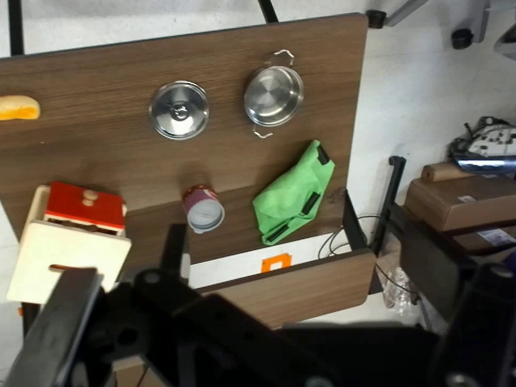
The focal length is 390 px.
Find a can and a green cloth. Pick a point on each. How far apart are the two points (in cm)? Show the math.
Can: pixel (205, 208), depth ~ 70.8 cm
Green cloth: pixel (295, 194), depth ~ 76.4 cm
Gap across the image ~ 17.3 cm
Depth gap = 76.4 - 70.8 = 5.6 cm
Straight-line distance = sqrt(gap across the image**2 + depth gap**2) = sqrt(17.3**2 + 5.6**2) = 18.2 cm
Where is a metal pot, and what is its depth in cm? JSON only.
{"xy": [274, 97], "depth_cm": 66.4}
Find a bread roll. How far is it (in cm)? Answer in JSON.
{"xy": [0, 107], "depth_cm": 56.6}
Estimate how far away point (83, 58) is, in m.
0.571
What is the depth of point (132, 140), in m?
0.653
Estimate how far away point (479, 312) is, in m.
0.090
